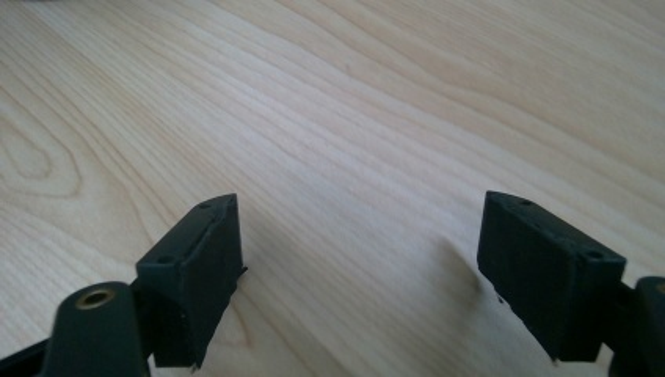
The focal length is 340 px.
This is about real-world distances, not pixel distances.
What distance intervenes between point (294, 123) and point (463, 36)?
0.299ft

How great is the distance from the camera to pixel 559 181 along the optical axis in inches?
4.96

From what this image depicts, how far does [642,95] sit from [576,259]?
13.4 cm

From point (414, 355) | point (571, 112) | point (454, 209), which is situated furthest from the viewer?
point (571, 112)

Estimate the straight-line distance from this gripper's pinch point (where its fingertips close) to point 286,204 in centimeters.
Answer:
2.5

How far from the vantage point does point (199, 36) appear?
149 millimetres

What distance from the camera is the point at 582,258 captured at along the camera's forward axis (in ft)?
0.201

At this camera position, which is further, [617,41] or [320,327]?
[617,41]

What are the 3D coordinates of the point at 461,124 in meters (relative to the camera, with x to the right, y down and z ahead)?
(0.052, -0.025, 0.135)

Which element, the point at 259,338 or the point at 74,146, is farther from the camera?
the point at 74,146

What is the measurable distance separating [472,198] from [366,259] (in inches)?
1.78

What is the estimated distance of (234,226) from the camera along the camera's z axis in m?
0.085

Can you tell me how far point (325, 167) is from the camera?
124 mm

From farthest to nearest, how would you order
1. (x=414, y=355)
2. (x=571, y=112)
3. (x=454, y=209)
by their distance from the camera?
1. (x=571, y=112)
2. (x=454, y=209)
3. (x=414, y=355)

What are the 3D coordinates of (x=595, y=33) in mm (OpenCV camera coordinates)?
(126, -74, 162)

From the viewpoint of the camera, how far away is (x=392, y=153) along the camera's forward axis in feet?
0.419

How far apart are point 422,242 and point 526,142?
0.202 ft

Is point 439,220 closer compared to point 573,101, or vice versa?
point 439,220

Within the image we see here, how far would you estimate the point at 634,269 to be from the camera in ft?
0.370

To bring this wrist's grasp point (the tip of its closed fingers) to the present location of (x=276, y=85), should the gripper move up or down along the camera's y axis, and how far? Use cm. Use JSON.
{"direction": "up", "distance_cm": 4.8}

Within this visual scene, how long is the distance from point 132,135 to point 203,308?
88 mm

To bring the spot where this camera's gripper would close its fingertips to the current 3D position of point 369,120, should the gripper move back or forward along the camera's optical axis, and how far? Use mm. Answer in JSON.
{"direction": "forward", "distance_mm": 21}

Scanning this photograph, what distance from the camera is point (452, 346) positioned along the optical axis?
0.328 feet

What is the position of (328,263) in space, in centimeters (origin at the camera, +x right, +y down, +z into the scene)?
(-0.1, 2.4, 10.9)

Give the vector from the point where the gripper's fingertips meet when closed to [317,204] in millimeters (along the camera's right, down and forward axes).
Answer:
(-14, -1, 5)

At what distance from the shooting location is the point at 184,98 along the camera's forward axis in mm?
134
